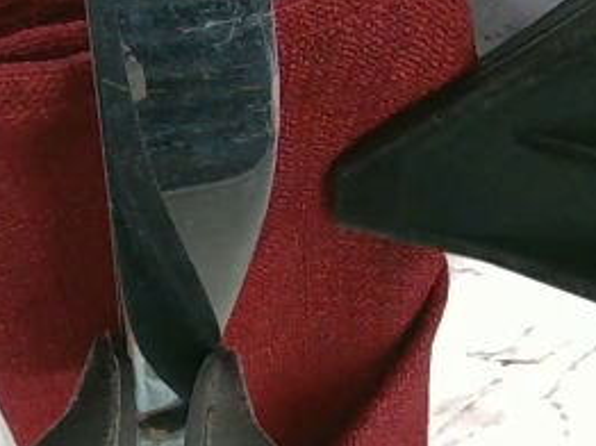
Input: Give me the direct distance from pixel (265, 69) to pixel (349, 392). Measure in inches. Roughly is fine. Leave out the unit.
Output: 3
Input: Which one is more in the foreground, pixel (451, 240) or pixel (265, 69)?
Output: pixel (265, 69)
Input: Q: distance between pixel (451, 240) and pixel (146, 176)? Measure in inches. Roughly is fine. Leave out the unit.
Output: 2
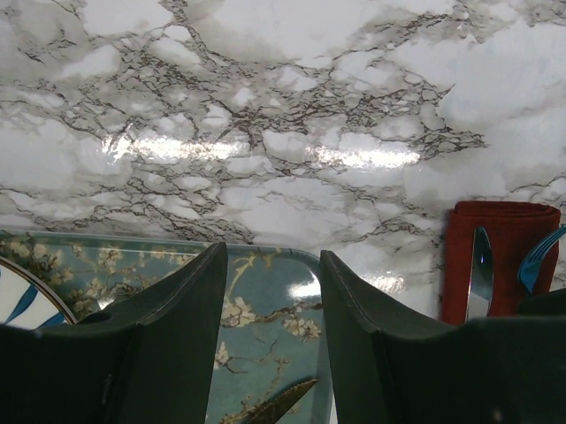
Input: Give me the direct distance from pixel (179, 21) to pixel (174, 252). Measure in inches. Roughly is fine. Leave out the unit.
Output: 6
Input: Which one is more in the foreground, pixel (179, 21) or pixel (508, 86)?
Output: pixel (179, 21)
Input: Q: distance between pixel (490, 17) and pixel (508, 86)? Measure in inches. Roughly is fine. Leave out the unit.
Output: 2
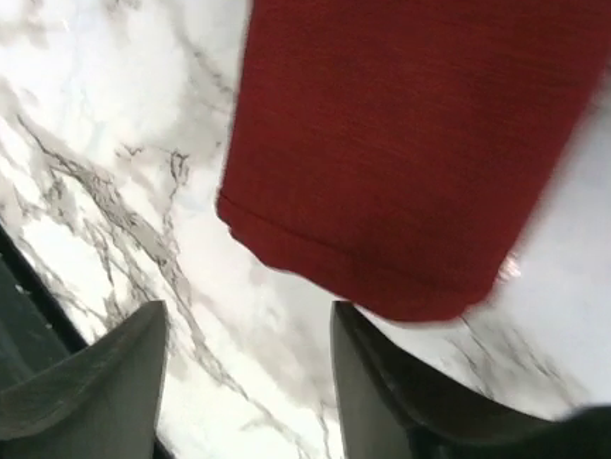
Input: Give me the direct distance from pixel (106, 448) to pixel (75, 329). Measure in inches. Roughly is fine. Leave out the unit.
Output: 8
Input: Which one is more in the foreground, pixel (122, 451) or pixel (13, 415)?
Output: pixel (13, 415)
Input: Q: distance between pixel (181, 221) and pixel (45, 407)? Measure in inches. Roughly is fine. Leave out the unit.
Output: 6
